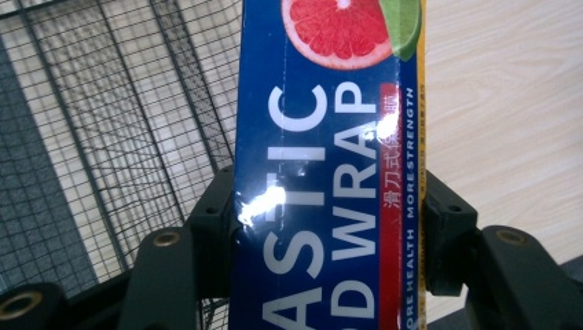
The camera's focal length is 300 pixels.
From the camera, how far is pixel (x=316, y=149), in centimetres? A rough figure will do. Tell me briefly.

7 centimeters, roughly.

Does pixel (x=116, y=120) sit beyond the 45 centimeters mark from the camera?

No.

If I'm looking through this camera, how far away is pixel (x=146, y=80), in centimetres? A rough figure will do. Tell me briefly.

Looks like 32 centimeters.

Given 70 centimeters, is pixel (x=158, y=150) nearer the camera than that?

Yes.

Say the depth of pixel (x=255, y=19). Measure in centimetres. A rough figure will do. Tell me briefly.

Somewhere near 7 centimeters.

